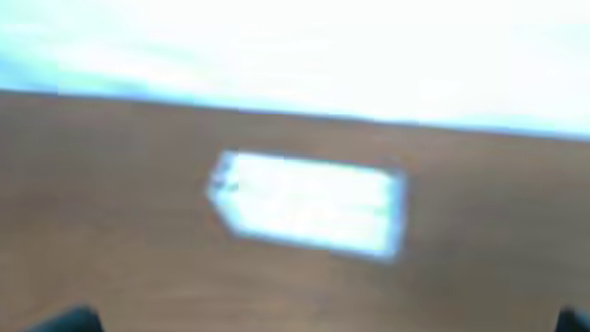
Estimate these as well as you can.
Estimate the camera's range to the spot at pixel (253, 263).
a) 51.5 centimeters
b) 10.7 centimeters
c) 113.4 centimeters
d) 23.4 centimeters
a
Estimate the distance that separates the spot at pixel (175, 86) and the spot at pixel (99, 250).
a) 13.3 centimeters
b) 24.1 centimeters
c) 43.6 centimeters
b
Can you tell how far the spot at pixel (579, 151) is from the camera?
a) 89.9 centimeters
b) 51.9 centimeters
b
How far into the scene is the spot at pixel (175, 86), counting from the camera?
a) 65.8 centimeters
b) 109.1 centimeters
a
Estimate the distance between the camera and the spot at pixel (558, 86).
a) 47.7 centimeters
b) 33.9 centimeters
a
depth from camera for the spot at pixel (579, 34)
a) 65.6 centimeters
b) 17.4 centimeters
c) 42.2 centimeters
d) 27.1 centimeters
c
